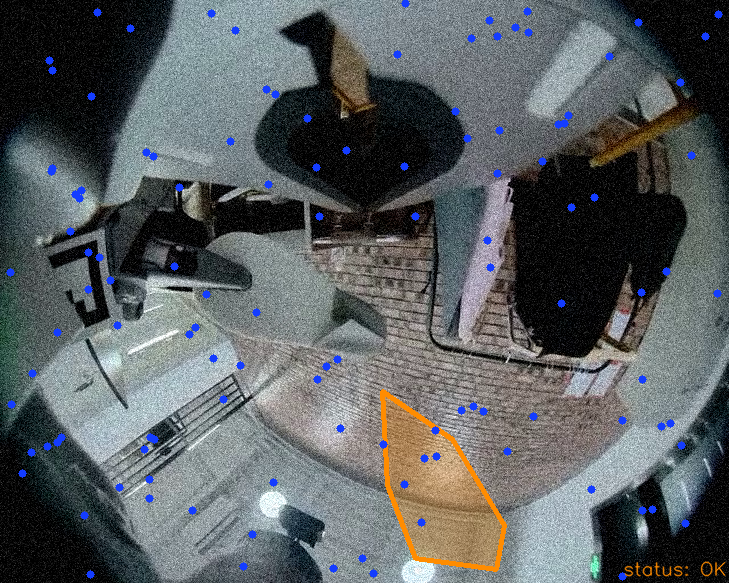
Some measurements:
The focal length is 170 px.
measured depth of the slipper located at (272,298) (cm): 18.6
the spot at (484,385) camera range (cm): 89.1
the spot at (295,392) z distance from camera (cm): 193.8
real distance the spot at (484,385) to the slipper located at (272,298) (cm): 125.7
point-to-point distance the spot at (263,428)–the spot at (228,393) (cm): 201.5
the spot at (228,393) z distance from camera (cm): 265.6
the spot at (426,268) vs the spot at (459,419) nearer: spot at (426,268)
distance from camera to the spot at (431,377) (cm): 104.2
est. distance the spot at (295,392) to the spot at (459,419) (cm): 186.3
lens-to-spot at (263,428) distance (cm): 366.0
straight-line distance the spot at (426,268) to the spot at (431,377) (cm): 72.4
